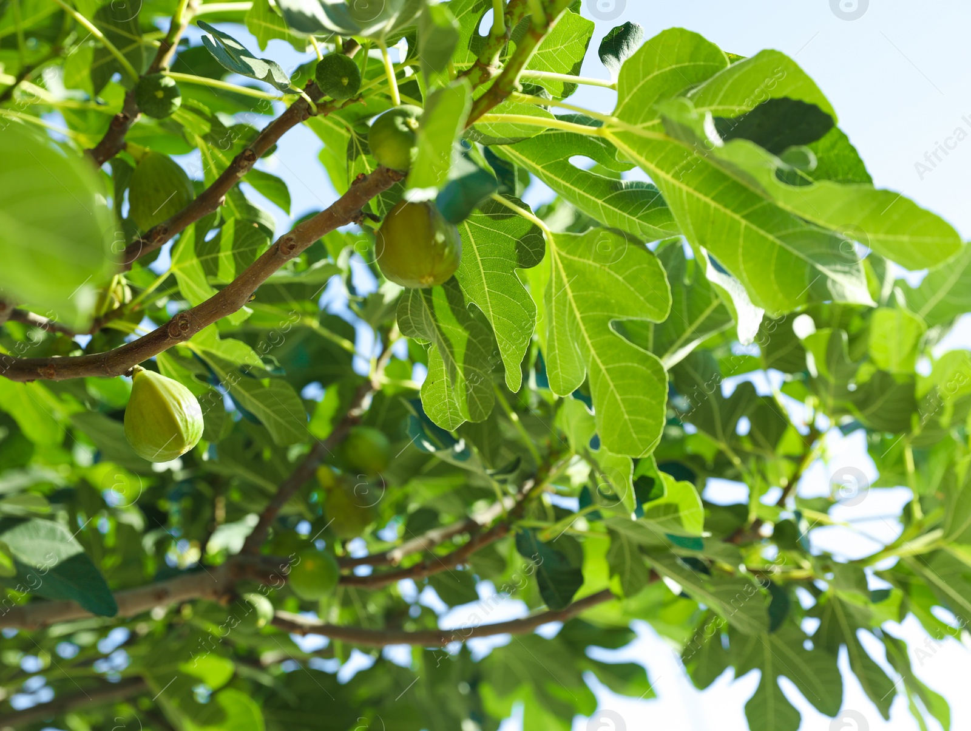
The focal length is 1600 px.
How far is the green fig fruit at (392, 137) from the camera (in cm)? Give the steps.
Endpoints: (400, 104), (400, 171)
Actual size ≈ 3.2 cm
Size in pixels = 171 - 104 = 67 px
Distance = focal length × actual size / size in pixels = 1600 × 3.2 / 67 = 76.4 cm
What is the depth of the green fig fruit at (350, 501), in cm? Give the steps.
Endpoints: (347, 474), (347, 539)
Actual size ≈ 4.7 cm
Size in pixels = 539 - 474 = 65 px
Distance = focal length × actual size / size in pixels = 1600 × 4.7 / 65 = 115.7 cm
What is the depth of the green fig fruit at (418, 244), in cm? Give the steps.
Endpoints: (419, 201), (419, 288)
Actual size ≈ 4.3 cm
Size in pixels = 288 - 201 = 87 px
Distance = focal length × actual size / size in pixels = 1600 × 4.3 / 87 = 79.1 cm
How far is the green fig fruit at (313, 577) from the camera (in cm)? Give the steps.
Endpoints: (313, 547), (313, 600)
Actual size ≈ 3.6 cm
Size in pixels = 600 - 547 = 53 px
Distance = focal length × actual size / size in pixels = 1600 × 3.6 / 53 = 108.7 cm
